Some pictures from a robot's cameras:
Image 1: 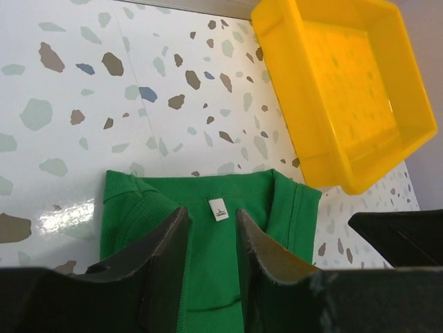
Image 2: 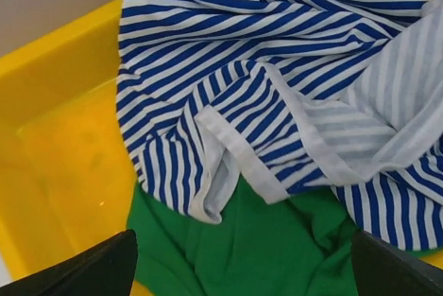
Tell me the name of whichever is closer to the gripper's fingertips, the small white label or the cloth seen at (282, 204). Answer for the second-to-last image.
the small white label

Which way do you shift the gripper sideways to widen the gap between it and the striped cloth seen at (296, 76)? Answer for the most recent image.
left

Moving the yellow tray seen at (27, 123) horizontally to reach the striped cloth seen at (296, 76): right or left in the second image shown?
right

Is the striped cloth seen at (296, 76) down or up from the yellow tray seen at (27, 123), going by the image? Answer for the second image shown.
up

